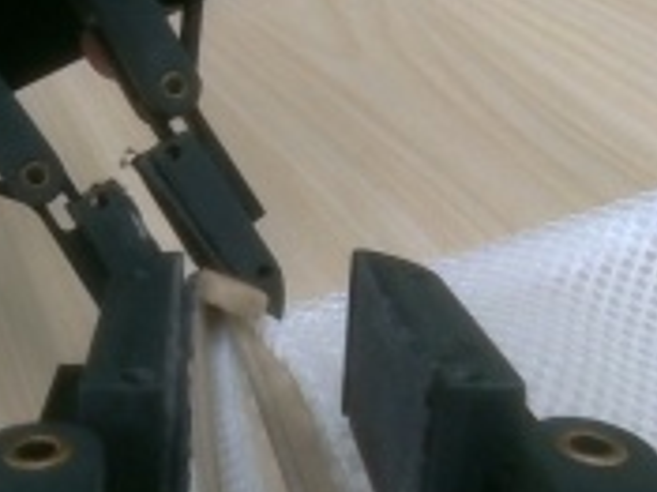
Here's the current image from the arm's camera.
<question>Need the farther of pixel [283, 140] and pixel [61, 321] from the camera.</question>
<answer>Pixel [283, 140], it's more distant.</answer>
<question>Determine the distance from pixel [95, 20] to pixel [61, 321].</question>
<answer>Best guess: 13 cm.</answer>
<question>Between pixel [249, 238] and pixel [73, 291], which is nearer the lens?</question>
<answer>Pretty sure it's pixel [249, 238].</answer>
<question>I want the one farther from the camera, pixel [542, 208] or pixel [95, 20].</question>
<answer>That would be pixel [542, 208].</answer>
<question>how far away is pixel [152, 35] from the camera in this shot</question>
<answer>About 15 cm from the camera.</answer>
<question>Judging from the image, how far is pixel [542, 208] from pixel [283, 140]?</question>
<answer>My estimate is 9 cm.</answer>
